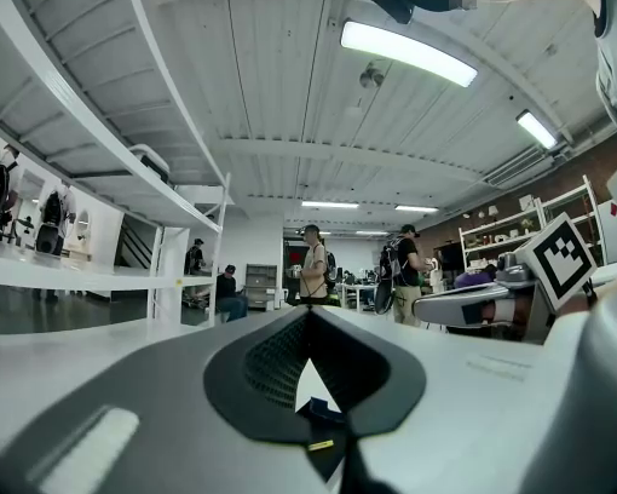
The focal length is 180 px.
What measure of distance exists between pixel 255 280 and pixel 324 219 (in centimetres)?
259.2

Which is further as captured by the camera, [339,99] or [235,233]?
[235,233]

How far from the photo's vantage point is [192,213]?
0.959 meters

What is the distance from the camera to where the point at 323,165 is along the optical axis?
2.764 meters

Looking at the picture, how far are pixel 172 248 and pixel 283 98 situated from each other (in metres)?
1.878

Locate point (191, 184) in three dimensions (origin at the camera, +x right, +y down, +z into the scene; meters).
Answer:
(-1.078, -0.546, 1.431)

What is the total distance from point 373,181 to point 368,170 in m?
0.427

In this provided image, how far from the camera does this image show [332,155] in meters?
2.327

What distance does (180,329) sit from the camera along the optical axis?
1.189 meters

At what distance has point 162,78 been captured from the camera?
1.398 ft

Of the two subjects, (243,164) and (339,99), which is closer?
(339,99)

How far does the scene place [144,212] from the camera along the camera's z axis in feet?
3.217

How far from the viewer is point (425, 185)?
331.5cm

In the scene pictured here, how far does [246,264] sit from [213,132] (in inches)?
134.55

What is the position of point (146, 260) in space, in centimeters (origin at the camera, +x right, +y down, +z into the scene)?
(-385.7, 46.6, 355.1)

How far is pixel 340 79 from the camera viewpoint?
1.305 meters

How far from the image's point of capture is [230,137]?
2.099 meters

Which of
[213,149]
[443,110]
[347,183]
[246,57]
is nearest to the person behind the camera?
[246,57]

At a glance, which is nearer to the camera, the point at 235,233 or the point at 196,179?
the point at 196,179

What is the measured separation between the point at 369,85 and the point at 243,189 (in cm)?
319.6

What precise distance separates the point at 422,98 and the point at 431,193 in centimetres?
276.7

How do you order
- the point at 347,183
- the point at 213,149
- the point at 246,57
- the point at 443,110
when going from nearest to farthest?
1. the point at 246,57
2. the point at 443,110
3. the point at 213,149
4. the point at 347,183

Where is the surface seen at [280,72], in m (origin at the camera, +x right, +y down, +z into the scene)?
(-0.264, -1.616, 1.223)
